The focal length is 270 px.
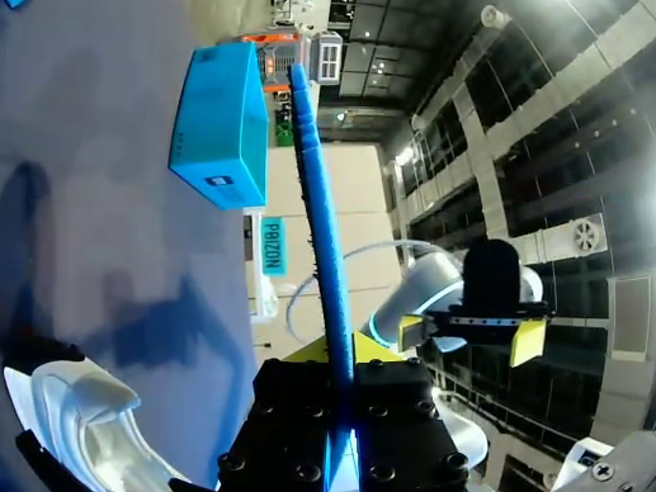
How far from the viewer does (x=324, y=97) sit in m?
7.104

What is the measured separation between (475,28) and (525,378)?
776.0 centimetres

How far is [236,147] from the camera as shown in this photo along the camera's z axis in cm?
42.0

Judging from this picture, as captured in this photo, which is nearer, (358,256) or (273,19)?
(358,256)

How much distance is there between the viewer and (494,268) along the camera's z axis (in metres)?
0.238

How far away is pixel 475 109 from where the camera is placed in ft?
14.767

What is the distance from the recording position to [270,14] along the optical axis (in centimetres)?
467.3

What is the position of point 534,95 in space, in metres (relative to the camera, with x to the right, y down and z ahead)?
(3.509, -2.544, 3.013)

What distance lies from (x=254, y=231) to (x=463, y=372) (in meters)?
6.093

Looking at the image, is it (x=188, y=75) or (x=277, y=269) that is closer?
(x=188, y=75)

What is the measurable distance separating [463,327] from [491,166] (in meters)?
5.312

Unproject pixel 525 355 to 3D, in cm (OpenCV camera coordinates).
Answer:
(13.2, 7.8, 13.5)

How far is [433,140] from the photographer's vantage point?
20.340ft

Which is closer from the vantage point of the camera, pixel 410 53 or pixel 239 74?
pixel 239 74

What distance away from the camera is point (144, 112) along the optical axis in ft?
0.978

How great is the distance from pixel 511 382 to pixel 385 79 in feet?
27.487

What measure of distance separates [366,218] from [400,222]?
4996mm

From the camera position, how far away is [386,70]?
6.309 m

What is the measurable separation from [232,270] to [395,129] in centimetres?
791.5

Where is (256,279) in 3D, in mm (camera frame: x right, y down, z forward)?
(-483, 230, 1770)

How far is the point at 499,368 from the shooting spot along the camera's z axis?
14.353ft

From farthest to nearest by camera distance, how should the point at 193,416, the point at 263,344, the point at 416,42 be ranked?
the point at 416,42 > the point at 263,344 > the point at 193,416

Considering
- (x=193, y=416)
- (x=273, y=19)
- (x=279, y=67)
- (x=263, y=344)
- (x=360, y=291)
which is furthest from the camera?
(x=273, y=19)
